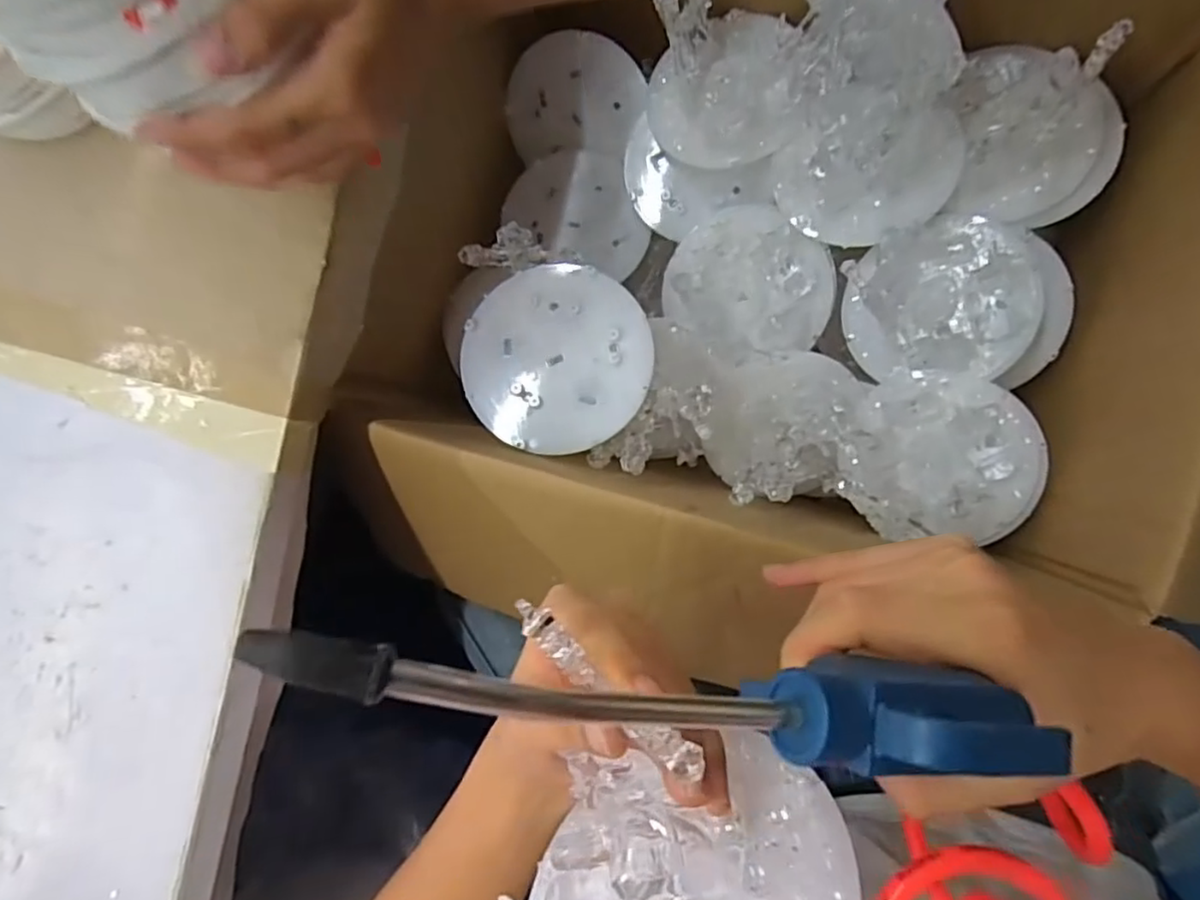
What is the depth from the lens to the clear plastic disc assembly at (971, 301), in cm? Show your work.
Edges: (841, 304), (1074, 304)
True size across the view ~ 17.0 cm
Apparent size = 1074 - 841 = 233 px
Focal length ~ 670 px
Depth = focal length * true size / apparent size = 670 * 17.0 / 233 = 48.9 cm
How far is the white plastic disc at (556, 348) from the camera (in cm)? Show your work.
Edges: (459, 360), (654, 360)
True size across the view ~ 13.3 cm
Apparent size = 654 - 459 = 195 px
Depth = focal length * true size / apparent size = 670 * 13.3 / 195 = 45.7 cm
